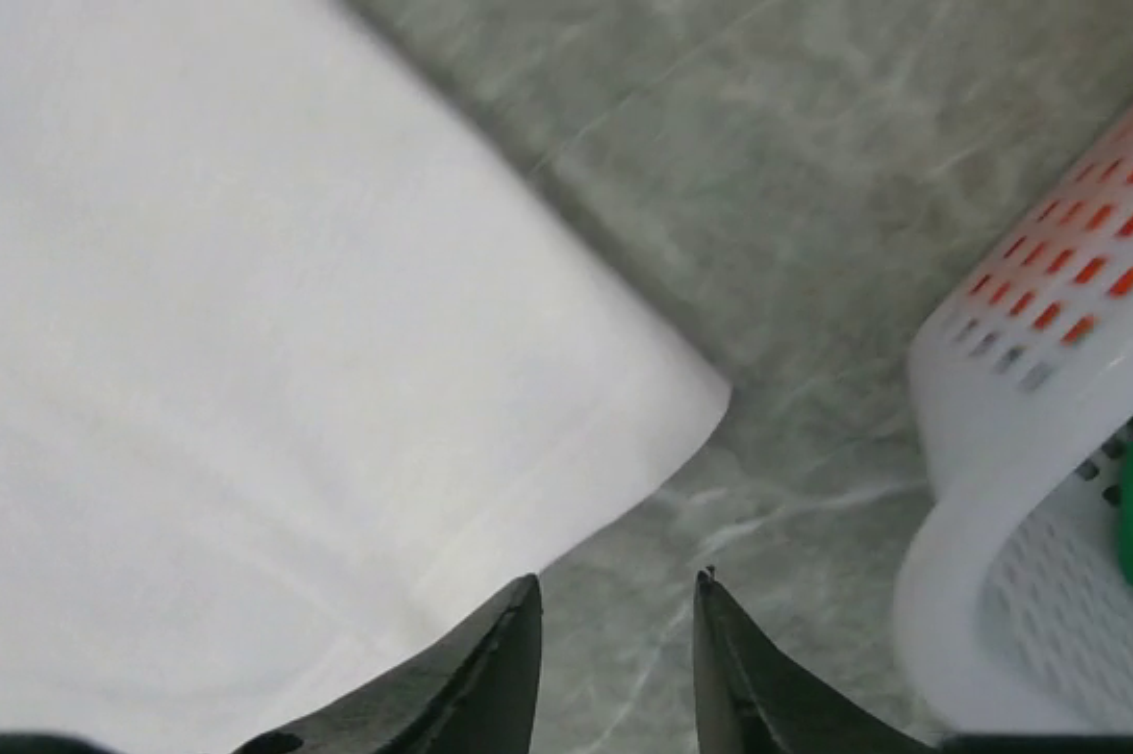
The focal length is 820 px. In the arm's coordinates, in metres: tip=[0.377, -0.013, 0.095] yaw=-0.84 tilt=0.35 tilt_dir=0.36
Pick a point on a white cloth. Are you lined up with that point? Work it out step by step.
White cloth: at (305, 384)
Where the gripper would land: (585, 402)
Error right in the picture ≈ -0.071 m
Error up in the picture ≈ 0.010 m
Picture right, in the arm's axes = (cos(yaw), sin(yaw)) = (cos(-0.84), sin(-0.84)) = (0.667, -0.745)
Picture up, in the arm's axes = (-sin(yaw), cos(yaw)) = (0.745, 0.667)
Move = error right · picture right + error up · picture up = -0.071 · (0.667, -0.745) + 0.010 · (0.745, 0.667) = (-0.040, 0.060) m
Target = tip + move = (0.377, -0.013) + (-0.040, 0.060) = (0.337, 0.047) m
Length of the move = √((-0.040)² + 0.060²) = 0.072 m
Lined up (within 0.02 m)? 0.072 ≥ 0.02, so no
